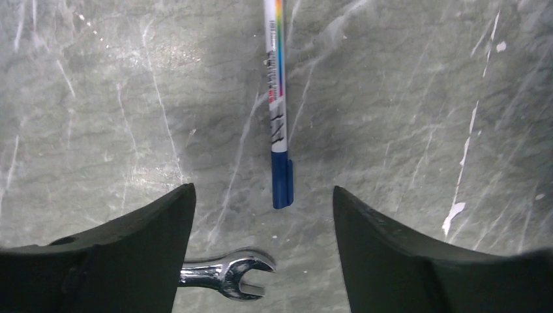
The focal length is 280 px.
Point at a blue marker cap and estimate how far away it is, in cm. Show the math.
Location: (283, 167)
Endpoints: (281, 152), (283, 208)
Size in pixels = sqrt((283 - 281)**2 + (208 - 152)**2) = 56 px
Actual size ~ 4.1 cm
Distance from the camera = focal length * actual size / size in pixels = 280 * 4.1 / 56 = 20.5 cm
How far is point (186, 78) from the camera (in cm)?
16.8
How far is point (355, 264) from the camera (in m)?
0.104
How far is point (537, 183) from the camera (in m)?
0.237
